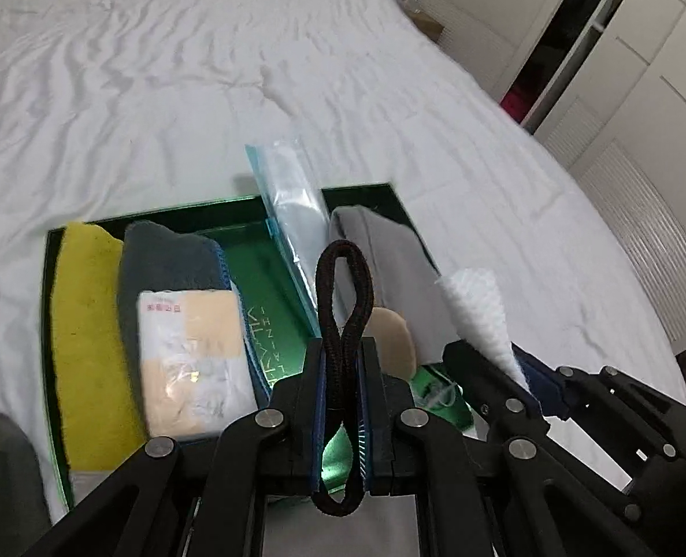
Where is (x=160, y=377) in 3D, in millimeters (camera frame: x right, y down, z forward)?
(-81, 45, 140)

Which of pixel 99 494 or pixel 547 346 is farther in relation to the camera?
pixel 547 346

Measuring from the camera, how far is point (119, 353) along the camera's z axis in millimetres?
165

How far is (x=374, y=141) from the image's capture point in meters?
0.372

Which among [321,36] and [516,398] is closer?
[516,398]

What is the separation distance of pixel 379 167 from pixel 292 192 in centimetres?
12.7

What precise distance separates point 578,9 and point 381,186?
1.250 m

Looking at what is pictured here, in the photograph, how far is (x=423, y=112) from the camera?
17.20 inches

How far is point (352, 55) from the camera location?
484mm

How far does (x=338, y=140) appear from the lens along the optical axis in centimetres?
35.6

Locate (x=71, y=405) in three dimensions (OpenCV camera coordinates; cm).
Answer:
(-14.3, 7.0, 14.0)

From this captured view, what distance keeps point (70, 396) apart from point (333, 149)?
314mm

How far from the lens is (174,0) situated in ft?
1.562

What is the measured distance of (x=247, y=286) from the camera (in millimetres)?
256

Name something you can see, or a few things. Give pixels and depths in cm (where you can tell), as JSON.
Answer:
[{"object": "dark grey cloth", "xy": [167, 263], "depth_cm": 19.5}, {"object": "yellow sponge", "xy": [85, 331], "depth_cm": 16.2}, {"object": "green tray", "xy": [231, 211], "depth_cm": 26.4}, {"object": "wrapped tissue pack", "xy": [190, 361], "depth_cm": 14.9}, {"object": "clear zip bag", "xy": [290, 211]}]

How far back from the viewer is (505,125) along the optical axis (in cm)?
49.4

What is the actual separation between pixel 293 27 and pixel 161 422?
0.614 m

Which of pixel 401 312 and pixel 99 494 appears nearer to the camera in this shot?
pixel 99 494
